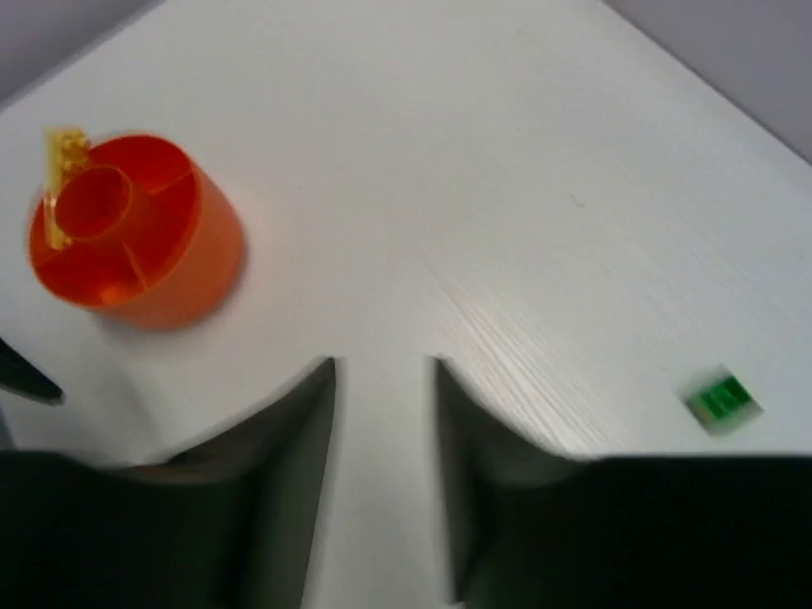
**Question:** What distance lies between the yellow brick at pixel (x=60, y=171) and the tips of the gripper in metres? Leave out the unit.
**Answer:** 0.369

**Question:** How far past the fingertips, in the pointing direction, is the green brick at pixel (x=721, y=397) in metres? Leave out the unit.
**Answer:** 0.103

**Question:** Relative to the TCP, is the orange bowl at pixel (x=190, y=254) off to the right?
**Answer:** no

**Question:** Please report the left/right offset of the green brick at pixel (x=721, y=397) from the gripper. In metres, please. Leave out the unit. Positive means right.
**Answer:** +0.241

**Question:** How far forward along the tool axis does the orange bowl sit relative to the gripper's fingertips in metres? Leave out the unit.
**Answer:** 0.189

